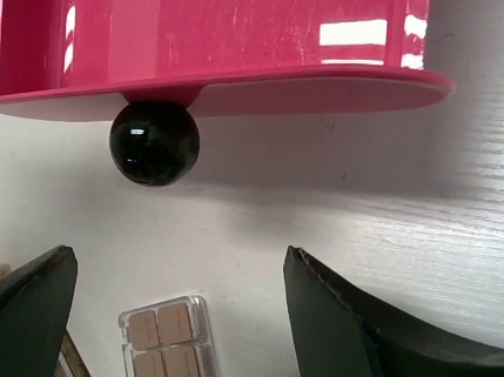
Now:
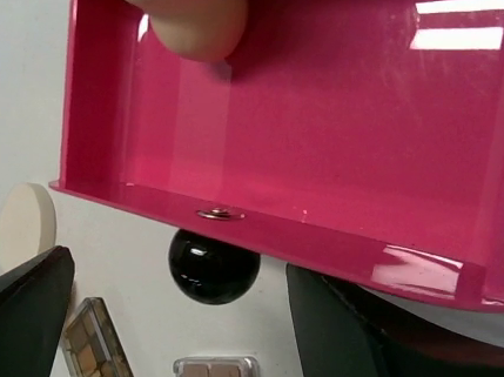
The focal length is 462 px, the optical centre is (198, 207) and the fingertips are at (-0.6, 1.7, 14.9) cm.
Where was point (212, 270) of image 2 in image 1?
[152, 150]
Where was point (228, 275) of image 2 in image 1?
[167, 154]
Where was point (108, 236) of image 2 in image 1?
[43, 212]
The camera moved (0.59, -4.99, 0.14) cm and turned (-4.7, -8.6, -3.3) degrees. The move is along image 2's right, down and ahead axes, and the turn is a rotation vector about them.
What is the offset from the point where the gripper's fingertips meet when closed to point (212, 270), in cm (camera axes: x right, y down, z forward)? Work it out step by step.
Match in image 1: (152, 150)
Lens distortion: small
With the camera's turn undone = (152, 150) rotated by (4.7, 8.6, 3.3) degrees = (226, 111)
Parallax in y = 111 - 270 = -159 px
Pixels from centre = 111 - 207 = -96 px
Depth = (focal length * move down - pixels from centre * move ahead) / parallax = (462 * (-4.99) - (-96) * 0.14) / (-159) = (-2305.38 - (-13.44)) / (-159) = -2291.94 / (-159) = 14.4 cm
Right of the camera = (x - centre x) * depth / focal length = (212 - 198) * 14.4 / 462 = 0.4 cm
Down from the camera = (y - centre y) * depth / focal length = (270 - 207) * 14.4 / 462 = 2.0 cm
Offset = (right, down, depth) - fingertips = (0.4, 2.0, 14.4) - (-0.6, 1.7, 14.9) = (1.0, 0.3, -0.5) cm
Is that point where the fingertips would close? yes
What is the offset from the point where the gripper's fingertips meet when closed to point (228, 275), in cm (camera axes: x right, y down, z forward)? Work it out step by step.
Match in image 1: (167, 154)
Lens distortion: small
With the camera's turn undone = (167, 154) rotated by (4.7, 8.6, 3.3) degrees = (241, 115)
Parallax in y = 115 - 275 = -160 px
Pixels from centre = 115 - 207 = -92 px
Depth = (focal length * move down - pixels from centre * move ahead) / parallax = (462 * (-4.99) - (-92) * 0.14) / (-160) = (-2305.38 - (-12.88)) / (-160) = -2292.5 / (-160) = 14.3 cm
Right of the camera = (x - centre x) * depth / focal length = (228 - 198) * 14.3 / 462 = 0.9 cm
Down from the camera = (y - centre y) * depth / focal length = (275 - 207) * 14.3 / 462 = 2.1 cm
Offset = (right, down, depth) - fingertips = (0.9, 2.1, 14.3) - (-0.6, 1.7, 14.9) = (1.5, 0.4, -0.6) cm
Is that point where the fingertips would close? yes
